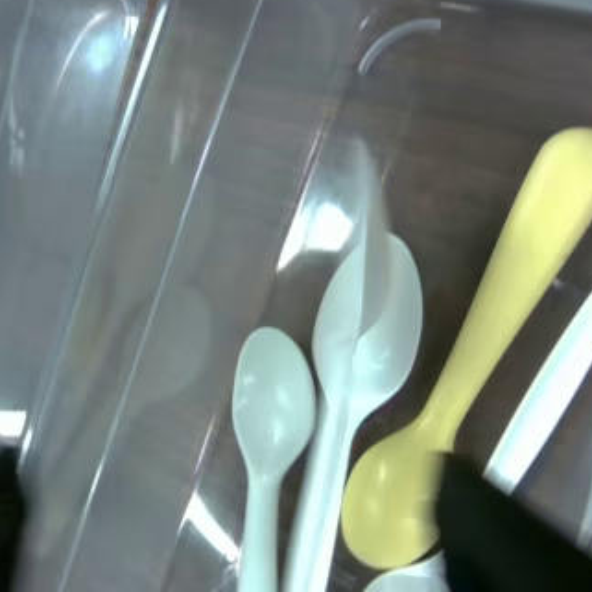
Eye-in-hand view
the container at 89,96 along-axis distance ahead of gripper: 21.7 cm
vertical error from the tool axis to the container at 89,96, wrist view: Up 2.3 cm
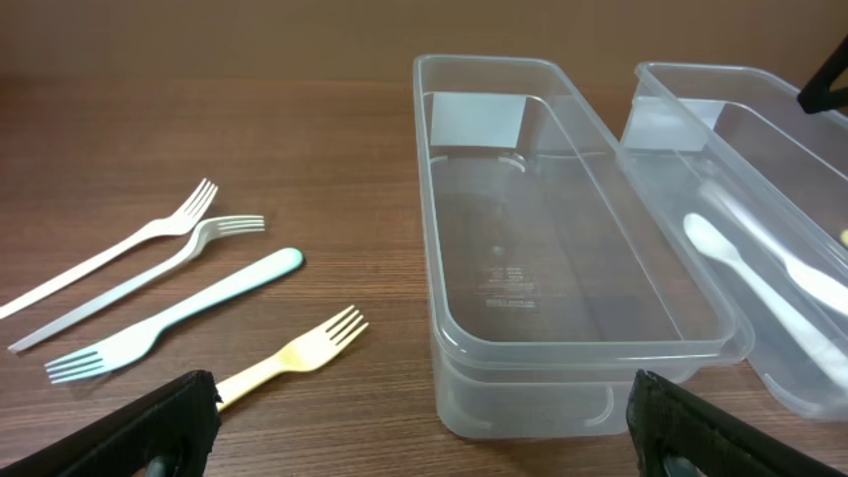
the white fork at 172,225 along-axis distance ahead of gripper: 23.6 cm
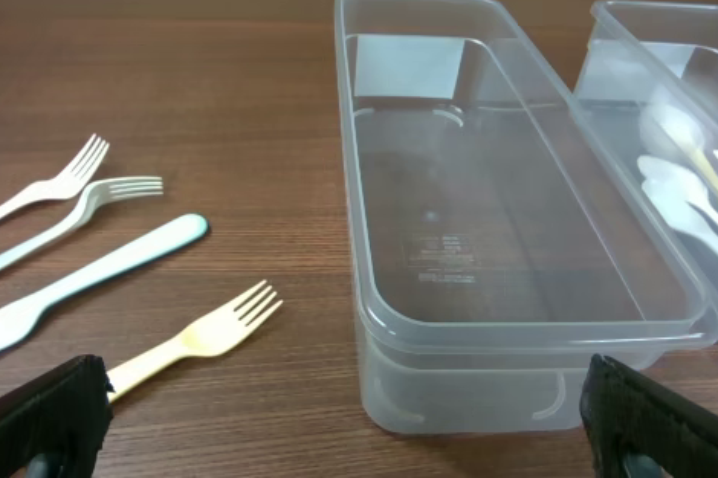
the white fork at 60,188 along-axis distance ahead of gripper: 23.8 cm
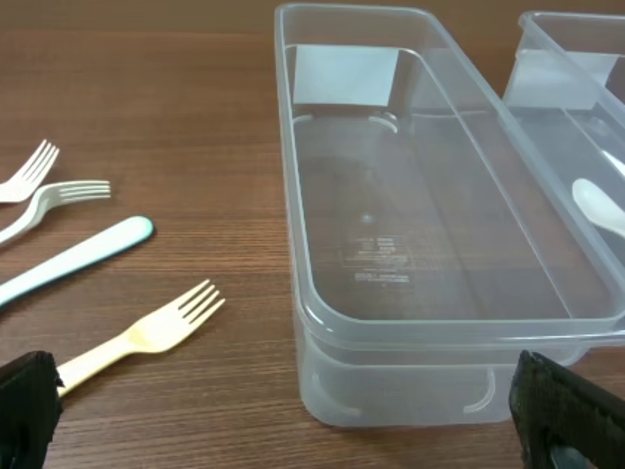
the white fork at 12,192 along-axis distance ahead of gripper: 23.7 cm
